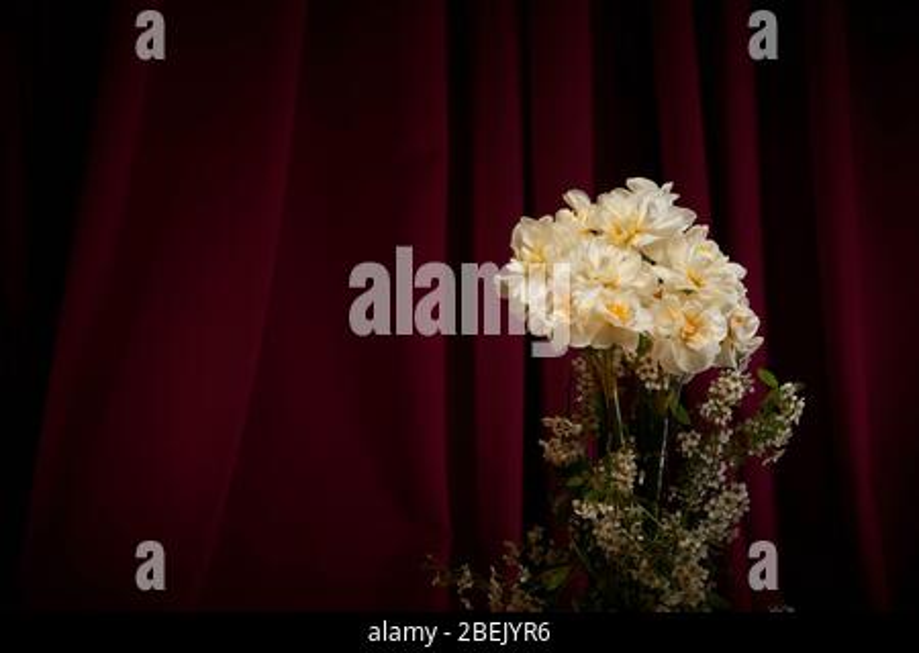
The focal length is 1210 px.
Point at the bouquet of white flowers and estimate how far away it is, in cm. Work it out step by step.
Location: (636, 409)
Opposite edges: (623, 609), (648, 180)
Size in the image = √((648 − 623)² + (609 − 180)²) = 430 px
Real size ≈ 33.0 cm
Depth = focal length × real size / size in the image = 1210 × 33.0 / 430 = 92.9 cm
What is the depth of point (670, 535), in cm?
92.3
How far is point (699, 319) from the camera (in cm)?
89.2
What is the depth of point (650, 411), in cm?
96.5
